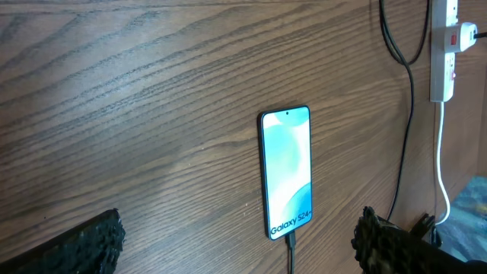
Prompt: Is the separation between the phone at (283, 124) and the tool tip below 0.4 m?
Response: Yes

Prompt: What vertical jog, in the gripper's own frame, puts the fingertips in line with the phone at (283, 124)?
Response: Down by 0.039 m

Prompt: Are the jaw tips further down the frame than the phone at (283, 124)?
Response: Yes

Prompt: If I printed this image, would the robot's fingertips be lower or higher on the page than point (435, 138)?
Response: Lower

